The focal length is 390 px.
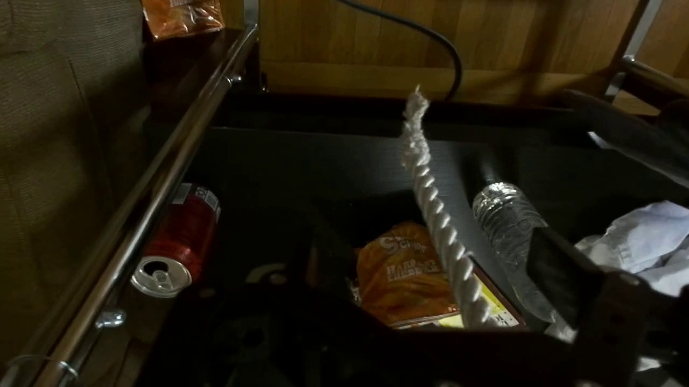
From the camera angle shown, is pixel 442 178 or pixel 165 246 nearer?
pixel 165 246

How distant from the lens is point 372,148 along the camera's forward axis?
440 millimetres

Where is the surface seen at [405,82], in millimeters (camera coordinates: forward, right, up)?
(845, 124, 241)

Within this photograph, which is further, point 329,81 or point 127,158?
point 329,81

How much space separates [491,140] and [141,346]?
0.75m

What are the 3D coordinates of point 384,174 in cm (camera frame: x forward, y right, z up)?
(46.0, 4.3, 2.4)

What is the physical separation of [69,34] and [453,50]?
65.1 centimetres

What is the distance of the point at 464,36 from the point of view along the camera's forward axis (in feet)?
2.62

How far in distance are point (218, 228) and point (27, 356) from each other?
1.093 feet

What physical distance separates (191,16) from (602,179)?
715 mm

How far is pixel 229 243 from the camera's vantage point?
501mm

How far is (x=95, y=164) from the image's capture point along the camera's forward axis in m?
0.54

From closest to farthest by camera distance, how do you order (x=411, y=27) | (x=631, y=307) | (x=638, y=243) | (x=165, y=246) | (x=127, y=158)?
(x=631, y=307) < (x=165, y=246) < (x=638, y=243) < (x=127, y=158) < (x=411, y=27)

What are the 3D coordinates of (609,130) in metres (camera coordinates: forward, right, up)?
(0.458, 0.304, 0.075)

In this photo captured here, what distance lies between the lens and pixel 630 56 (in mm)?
751

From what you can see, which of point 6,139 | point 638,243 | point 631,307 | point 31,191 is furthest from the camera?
point 638,243

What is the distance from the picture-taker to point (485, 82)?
853 millimetres

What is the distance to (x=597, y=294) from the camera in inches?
4.12

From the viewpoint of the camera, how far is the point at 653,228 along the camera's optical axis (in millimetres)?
484

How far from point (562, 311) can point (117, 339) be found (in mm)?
742

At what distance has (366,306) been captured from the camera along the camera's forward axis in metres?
0.43

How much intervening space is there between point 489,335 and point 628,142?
443 millimetres

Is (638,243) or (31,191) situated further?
(638,243)
